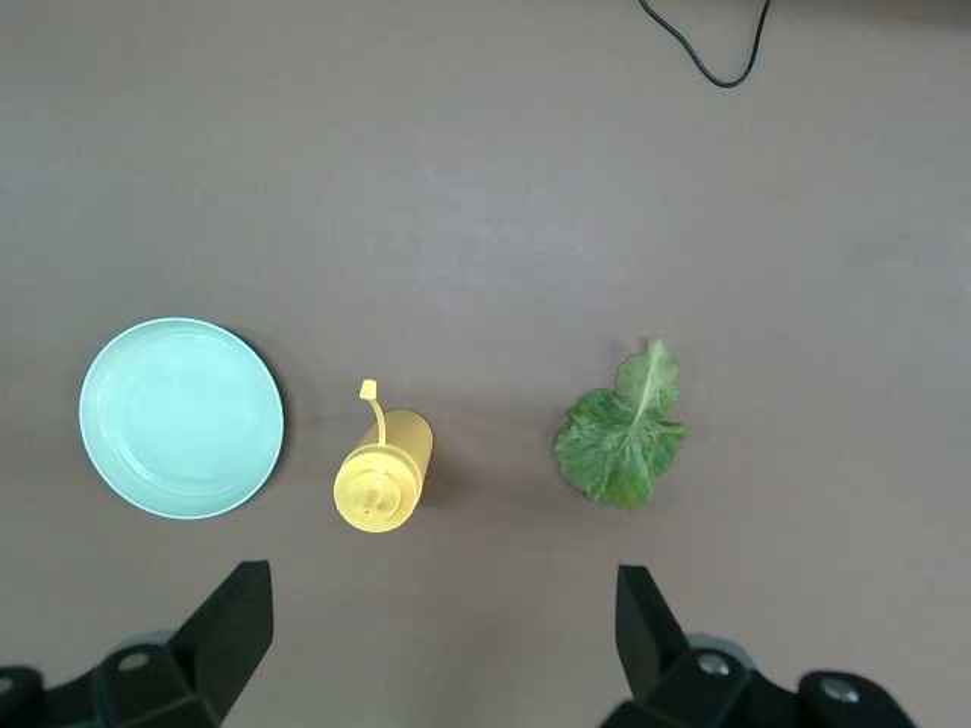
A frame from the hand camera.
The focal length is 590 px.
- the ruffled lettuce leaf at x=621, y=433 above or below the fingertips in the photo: above
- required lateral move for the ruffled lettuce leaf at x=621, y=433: right
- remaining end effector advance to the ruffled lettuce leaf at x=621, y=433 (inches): 15.9
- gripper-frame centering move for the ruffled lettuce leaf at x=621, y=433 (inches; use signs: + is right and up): 5.6, -2.0
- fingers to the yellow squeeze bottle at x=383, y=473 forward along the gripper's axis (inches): 9.9
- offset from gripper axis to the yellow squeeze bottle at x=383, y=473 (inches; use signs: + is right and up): -2.5, -1.8
